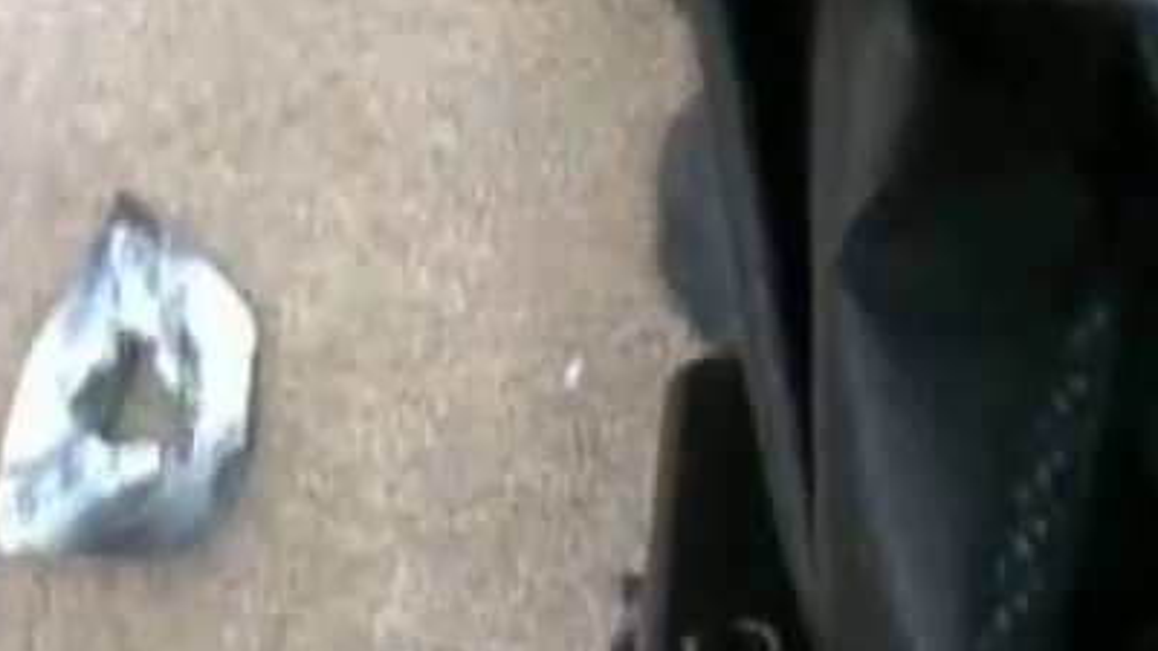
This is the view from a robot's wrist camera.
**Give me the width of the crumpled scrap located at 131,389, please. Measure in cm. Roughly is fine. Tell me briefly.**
To grasp the crumpled scrap located at 131,389, the gripper must open about 5 cm.

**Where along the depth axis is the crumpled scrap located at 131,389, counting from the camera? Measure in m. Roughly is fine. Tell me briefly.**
Measured from the camera, the crumpled scrap located at 131,389 is 0.31 m away.

